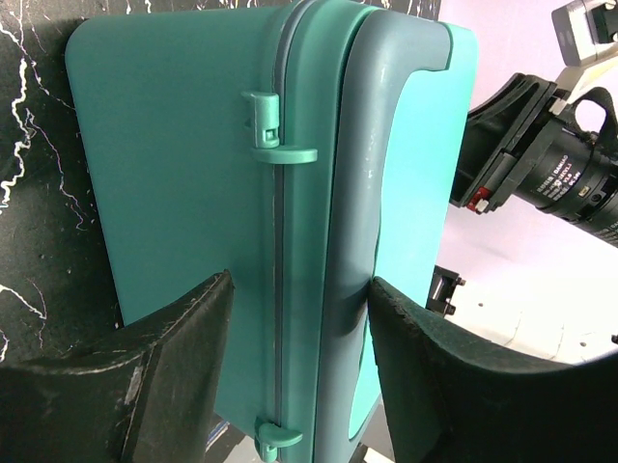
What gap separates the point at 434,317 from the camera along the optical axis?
98 mm

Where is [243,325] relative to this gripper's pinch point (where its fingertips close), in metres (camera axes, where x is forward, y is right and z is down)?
(0.002, -0.021, 0.018)

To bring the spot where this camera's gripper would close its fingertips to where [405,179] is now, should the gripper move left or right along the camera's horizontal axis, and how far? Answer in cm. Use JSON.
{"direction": "right", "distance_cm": 4.0}

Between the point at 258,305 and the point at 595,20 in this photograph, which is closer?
the point at 258,305

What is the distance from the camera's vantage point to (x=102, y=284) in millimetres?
220

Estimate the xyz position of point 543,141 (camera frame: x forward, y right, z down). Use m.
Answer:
(0.250, 0.161, -0.062)

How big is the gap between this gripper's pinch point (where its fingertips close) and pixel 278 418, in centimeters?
6.1

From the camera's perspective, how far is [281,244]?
0.123 metres

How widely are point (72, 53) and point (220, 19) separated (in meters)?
0.083

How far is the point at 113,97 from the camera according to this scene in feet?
0.496

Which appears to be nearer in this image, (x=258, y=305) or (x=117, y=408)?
(x=117, y=408)

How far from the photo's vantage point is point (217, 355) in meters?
0.126

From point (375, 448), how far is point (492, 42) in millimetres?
843

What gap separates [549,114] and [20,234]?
31.7cm

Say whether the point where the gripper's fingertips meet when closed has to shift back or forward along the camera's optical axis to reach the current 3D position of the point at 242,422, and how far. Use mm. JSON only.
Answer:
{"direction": "forward", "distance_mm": 28}

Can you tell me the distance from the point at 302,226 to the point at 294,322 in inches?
1.47

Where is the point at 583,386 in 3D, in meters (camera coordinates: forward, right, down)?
(0.039, 0.029, 0.016)

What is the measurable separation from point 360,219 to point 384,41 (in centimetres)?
4.9

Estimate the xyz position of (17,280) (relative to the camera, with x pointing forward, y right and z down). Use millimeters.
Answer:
(179, -136, 22)

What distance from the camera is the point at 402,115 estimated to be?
0.119 metres

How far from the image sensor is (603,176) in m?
0.258

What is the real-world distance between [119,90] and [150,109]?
20mm

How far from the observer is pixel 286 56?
101 millimetres

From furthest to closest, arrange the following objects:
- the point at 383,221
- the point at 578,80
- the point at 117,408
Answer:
the point at 578,80
the point at 383,221
the point at 117,408

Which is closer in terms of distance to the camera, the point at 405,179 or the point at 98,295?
the point at 405,179

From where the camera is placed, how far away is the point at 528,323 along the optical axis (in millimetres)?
479

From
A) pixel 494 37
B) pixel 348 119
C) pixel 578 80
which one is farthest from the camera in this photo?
pixel 494 37
